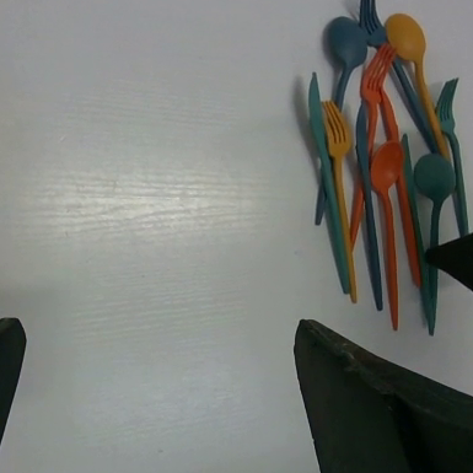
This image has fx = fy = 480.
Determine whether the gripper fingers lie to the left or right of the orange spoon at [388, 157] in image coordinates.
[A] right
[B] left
B
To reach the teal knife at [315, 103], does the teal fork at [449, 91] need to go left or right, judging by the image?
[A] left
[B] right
A
